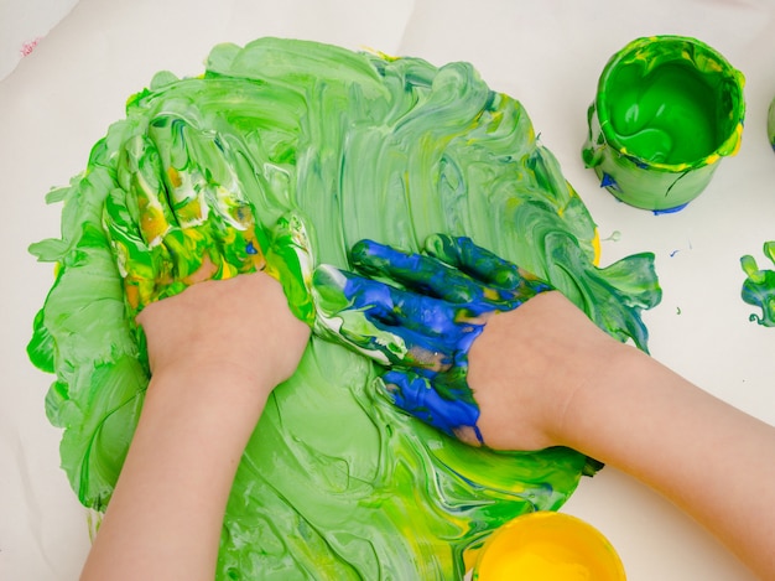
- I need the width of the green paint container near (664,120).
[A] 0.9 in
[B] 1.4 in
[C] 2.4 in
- C
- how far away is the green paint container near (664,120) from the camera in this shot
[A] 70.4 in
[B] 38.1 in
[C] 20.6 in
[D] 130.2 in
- C
